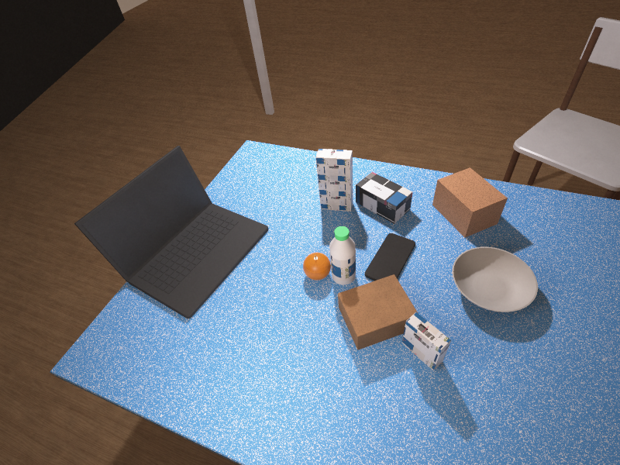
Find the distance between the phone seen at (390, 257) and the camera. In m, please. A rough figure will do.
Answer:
0.90 m.
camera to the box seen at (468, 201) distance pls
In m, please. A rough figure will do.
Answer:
0.88 m.
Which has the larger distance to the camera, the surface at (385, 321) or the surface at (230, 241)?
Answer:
The surface at (230, 241).
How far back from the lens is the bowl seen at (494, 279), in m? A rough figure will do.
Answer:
0.83 m.
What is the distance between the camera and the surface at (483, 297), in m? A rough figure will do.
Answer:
0.81 m.
